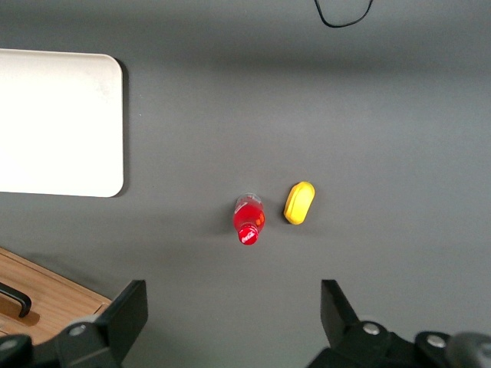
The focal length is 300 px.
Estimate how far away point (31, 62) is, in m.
0.534
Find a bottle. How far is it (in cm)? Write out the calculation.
Location: (249, 218)
Edge pixels: (233, 219), (265, 219)
Size in the image = 265 - 233 = 32 px
Real size ≈ 5.1 cm
Distance from the camera = focal length * real size / size in the image = 300 * 5.1 / 32 = 47.8 cm
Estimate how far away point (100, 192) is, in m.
0.572
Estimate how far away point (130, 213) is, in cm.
58.1
